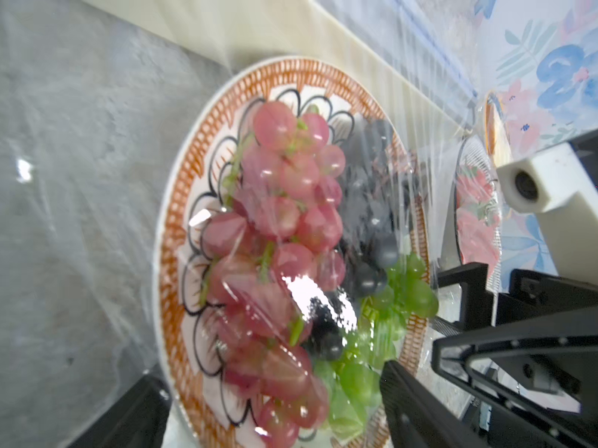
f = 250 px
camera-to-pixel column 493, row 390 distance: 119 millimeters
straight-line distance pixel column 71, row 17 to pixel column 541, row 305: 294 millimeters
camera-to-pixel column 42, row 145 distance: 80 millimeters
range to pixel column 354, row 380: 129 millimeters
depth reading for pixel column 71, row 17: 87 millimeters
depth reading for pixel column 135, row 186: 99 millimeters
